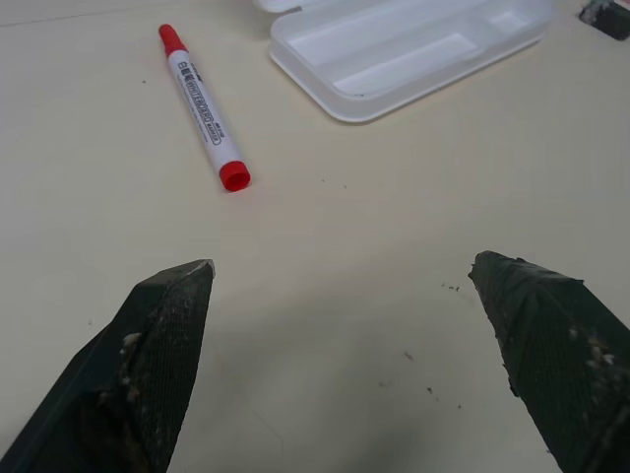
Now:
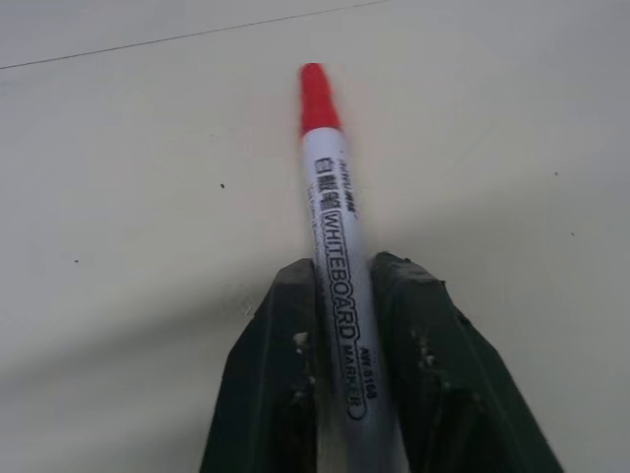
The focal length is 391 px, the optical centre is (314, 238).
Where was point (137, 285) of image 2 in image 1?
[97, 124]
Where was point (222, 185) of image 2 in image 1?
[142, 79]
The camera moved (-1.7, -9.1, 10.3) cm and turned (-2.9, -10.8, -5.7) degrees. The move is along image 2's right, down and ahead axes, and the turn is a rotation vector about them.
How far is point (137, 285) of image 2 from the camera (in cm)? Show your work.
Match in image 1: (97, 124)
Lens distortion: small
With the camera's turn undone = (97, 124) rotated by (2.9, 10.8, 5.7) degrees = (195, 96)
Disparity in y = 96 − 285 = -189 px
Pixels from centre = 96 − 238 = -142 px
Depth = (focal length × move down − pixels from centre × move ahead) / disparity = (391 × (-9.1) − (-142) × 10.3) / (-189) = (-3558.1 − (-1462.6)) / (-189) = -2095.5 / (-189) = 11.1 cm
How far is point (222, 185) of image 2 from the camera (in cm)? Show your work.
Match in image 1: (142, 79)
Lens distortion: small
With the camera's turn undone = (142, 79) rotated by (2.9, 10.8, 5.7) degrees = (238, 53)
Disparity in y = 53 − 185 = -132 px
Pixels from centre = 53 − 238 = -185 px
Depth = (focal length × move down − pixels from centre × move ahead) / disparity = (391 × (-9.1) − (-185) × 10.3) / (-132) = (-3558.1 − (-1905.5)) / (-132) = -1652.6 / (-132) = 12.5 cm
